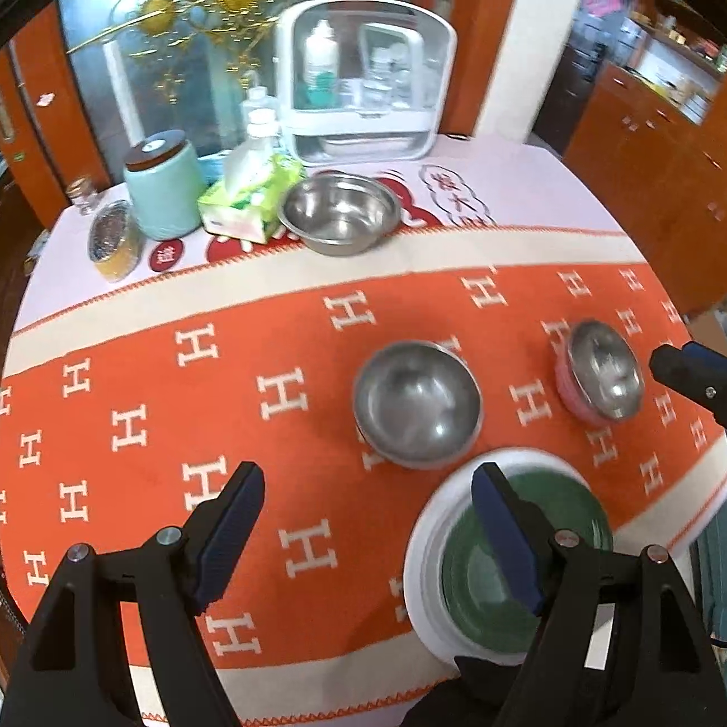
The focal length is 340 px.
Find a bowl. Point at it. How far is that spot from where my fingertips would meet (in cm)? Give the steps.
Where the fingertips would meet: pixel (363, 469), depth: about 13.1 cm
Bowl: pixel (417, 397), depth: about 30.6 cm
Ahead = object depth - fingertip depth = 30.6 - 13.1 = 17.5 cm
Right of the fingertips: about 4.8 cm
Down from the fingertips: about -1.9 cm
Straight-line distance = sqrt(ahead^2 + right^2 + down^2) = sqrt(17.5^2 + 4.8^2 + (-1.9)^2) = 18.2 cm
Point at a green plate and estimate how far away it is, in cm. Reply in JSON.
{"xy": [482, 609], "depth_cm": 23.7}
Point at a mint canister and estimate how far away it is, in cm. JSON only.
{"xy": [163, 175], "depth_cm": 31.4}
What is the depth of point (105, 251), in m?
0.34
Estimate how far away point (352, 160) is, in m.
0.50
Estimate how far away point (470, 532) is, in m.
0.26
